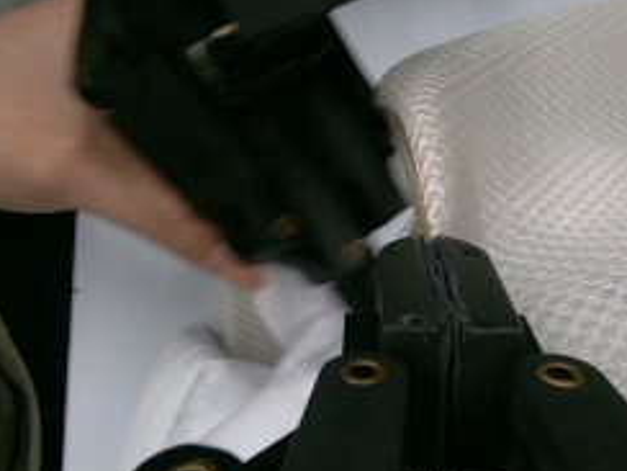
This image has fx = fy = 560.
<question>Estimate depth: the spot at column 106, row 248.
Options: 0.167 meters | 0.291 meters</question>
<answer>0.291 meters</answer>
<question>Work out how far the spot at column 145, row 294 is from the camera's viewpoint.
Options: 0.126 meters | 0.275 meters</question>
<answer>0.275 meters</answer>
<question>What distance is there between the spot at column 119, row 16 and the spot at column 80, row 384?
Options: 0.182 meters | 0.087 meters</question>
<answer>0.182 meters</answer>
